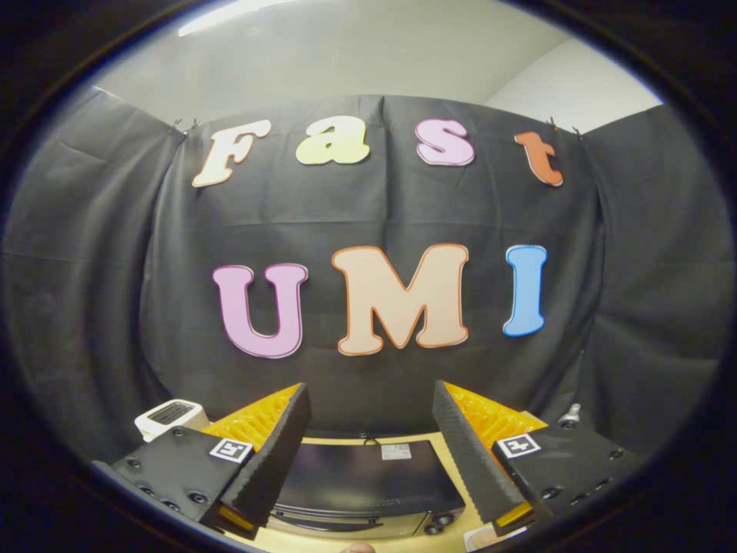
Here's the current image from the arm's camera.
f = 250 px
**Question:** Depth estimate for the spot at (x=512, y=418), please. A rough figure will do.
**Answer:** 79mm

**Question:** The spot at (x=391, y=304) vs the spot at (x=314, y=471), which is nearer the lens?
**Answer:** the spot at (x=314, y=471)

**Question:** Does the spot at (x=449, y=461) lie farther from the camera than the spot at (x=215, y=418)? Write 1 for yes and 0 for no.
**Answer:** 0

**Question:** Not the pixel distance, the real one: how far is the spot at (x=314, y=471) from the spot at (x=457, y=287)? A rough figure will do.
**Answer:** 574mm

